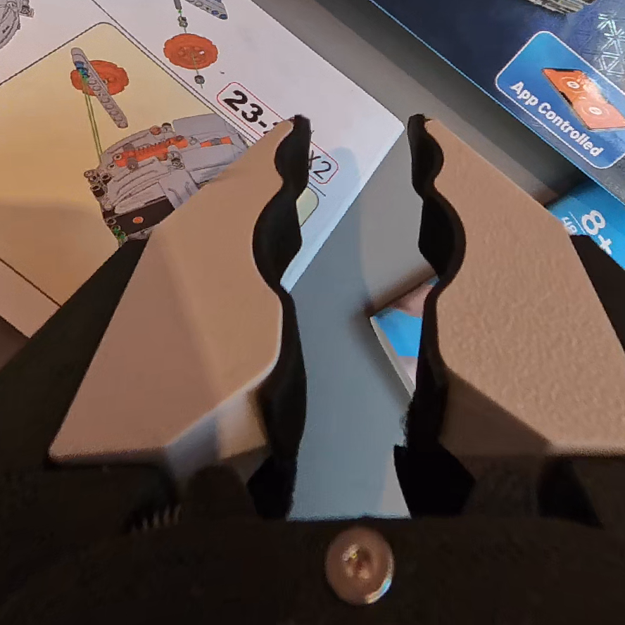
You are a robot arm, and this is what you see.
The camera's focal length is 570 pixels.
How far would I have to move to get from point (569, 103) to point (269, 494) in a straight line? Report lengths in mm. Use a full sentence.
As the crow flies, point (569, 103) to point (269, 494) is 152mm.
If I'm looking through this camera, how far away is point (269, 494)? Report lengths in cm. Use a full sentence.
The depth of point (269, 494) is 16.0cm.
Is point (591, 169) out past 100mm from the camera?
Yes.
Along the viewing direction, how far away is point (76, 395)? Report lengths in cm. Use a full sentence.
The z-distance from the camera to point (76, 395) is 7.7cm.
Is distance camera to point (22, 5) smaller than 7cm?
No.
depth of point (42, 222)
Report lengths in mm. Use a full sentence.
From the viewpoint of this photo, point (42, 222) is 154mm away.
